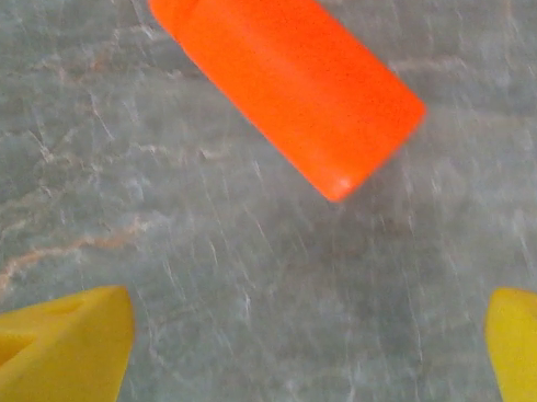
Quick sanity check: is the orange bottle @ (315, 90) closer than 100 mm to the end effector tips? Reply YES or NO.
YES.

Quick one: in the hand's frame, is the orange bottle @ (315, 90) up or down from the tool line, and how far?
Up 24 mm.

